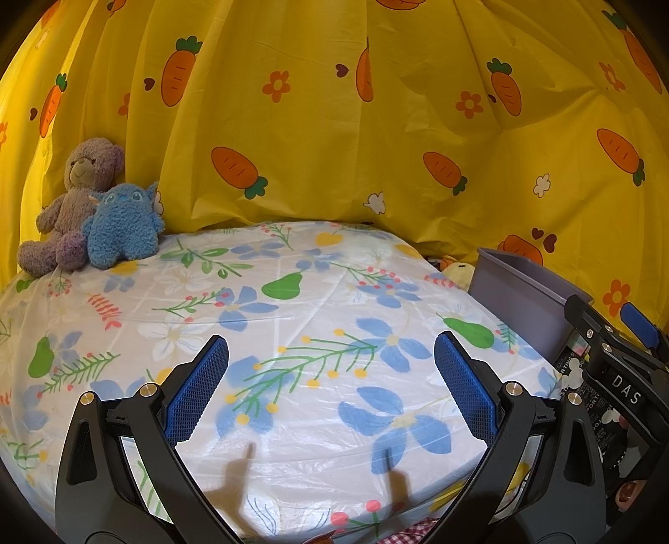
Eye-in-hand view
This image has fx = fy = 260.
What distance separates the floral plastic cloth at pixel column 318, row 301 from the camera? 36.6cm.
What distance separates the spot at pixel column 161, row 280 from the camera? 36.6cm.
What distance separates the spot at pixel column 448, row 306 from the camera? 37.9cm.
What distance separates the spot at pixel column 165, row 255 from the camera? 43.2cm.
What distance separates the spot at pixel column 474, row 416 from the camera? 6.5cm.
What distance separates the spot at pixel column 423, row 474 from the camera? 14.3cm.
